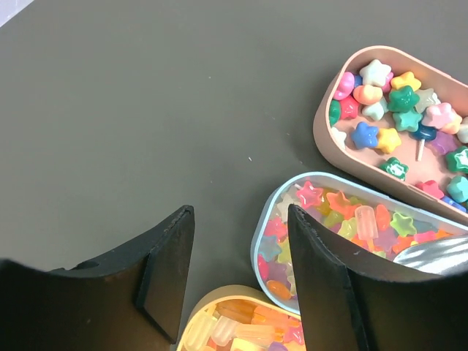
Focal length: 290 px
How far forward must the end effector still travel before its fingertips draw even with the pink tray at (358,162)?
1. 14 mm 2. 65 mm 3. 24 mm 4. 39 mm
2
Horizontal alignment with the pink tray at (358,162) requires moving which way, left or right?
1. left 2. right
2
